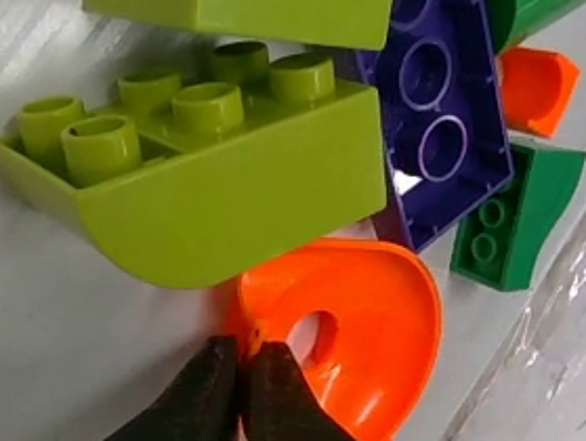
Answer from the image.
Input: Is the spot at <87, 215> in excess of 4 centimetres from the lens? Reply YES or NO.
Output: YES.
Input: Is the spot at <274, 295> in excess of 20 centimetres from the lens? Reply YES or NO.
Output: NO.
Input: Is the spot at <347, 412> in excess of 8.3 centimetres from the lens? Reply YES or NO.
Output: YES.
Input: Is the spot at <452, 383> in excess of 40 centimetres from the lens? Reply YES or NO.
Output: NO.
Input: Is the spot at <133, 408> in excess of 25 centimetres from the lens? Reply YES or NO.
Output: NO.
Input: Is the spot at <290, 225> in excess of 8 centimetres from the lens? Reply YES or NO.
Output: YES.
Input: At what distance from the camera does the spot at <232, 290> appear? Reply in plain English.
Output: The estimated depth of the spot at <232, 290> from the camera is 15.0 centimetres.
